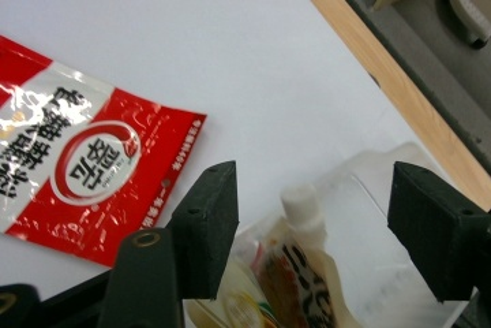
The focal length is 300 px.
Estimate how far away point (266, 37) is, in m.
0.39
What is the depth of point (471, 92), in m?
1.47
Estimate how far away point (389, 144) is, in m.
0.38
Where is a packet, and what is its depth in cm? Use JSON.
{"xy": [97, 144], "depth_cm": 26.9}
